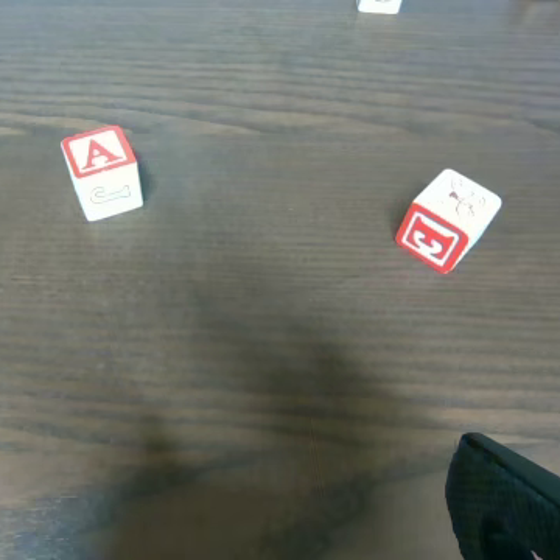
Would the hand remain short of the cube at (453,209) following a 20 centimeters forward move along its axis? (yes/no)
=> No.
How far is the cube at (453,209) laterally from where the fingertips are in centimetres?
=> 10.6 centimeters right.
